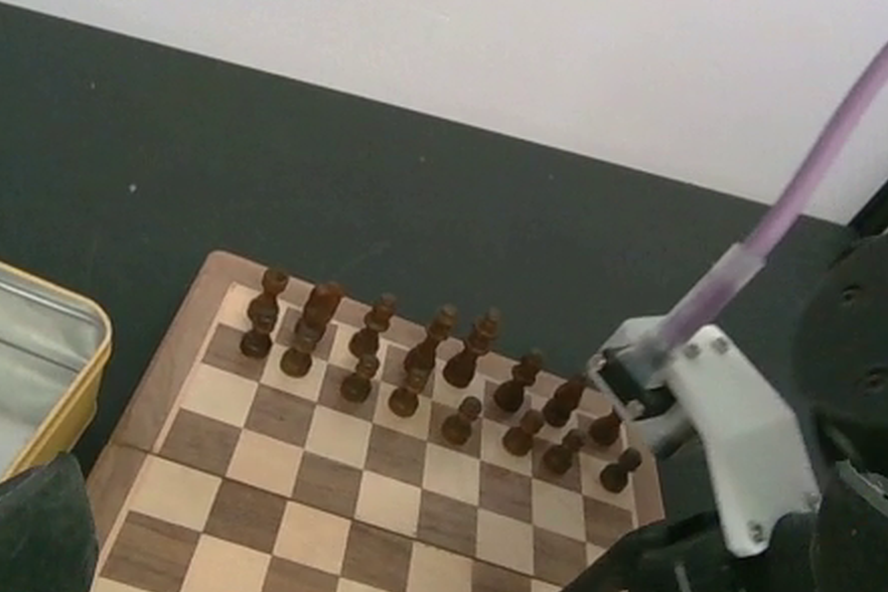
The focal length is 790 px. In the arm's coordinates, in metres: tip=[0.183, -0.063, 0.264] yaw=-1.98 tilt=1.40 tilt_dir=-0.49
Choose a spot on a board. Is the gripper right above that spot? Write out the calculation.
Board: pixel (313, 558)
Where the gripper would land: below the picture
Gap right in the picture ≈ 0.036 m
Gap up in the picture ≈ 0.134 m
Picture right, in the arm's axes = (cos(yaw), sin(yaw)) = (cos(-1.98), sin(-1.98)) = (-0.398, -0.917)
Picture up, in the arm's axes = (-sin(yaw), cos(yaw)) = (0.917, -0.398)
Move = gap right × picture right + gap up × picture up = 0.036 × (-0.398, -0.917) + 0.134 × (0.917, -0.398) = (0.109, -0.086) m
New position = tip + move = (0.183, -0.063) + (0.109, -0.086) = (0.292, -0.149) m
Distance to move = √(0.109² + (-0.086)²) = 0.139 m
Lined up (within 0.02 m)? 0.139 ≥ 0.02, so no
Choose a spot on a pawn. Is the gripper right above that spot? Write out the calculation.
Pawn: pixel (617, 472)
Where the gripper would land: below the picture
Gap right in the picture ≈ 0.194 m
Gap up in the picture ≈ 0.219 m
Picture right, in the arm's axes = (cos(yaw), sin(yaw)) = (cos(-1.98), sin(-1.98)) = (-0.398, -0.917)
Picture up, in the arm's axes = (-sin(yaw), cos(yaw)) = (0.917, -0.398)
Move = gap right × picture right + gap up × picture up = 0.194 × (-0.398, -0.917) + 0.219 × (0.917, -0.398) = (0.124, -0.265) m
New position = tip + move = (0.183, -0.063) + (0.124, -0.265) = (0.307, -0.328) m
Distance to move = √(0.124² + (-0.265)²) = 0.293 m
Lined up (within 0.02 m)? 0.293 ≥ 0.02, so no
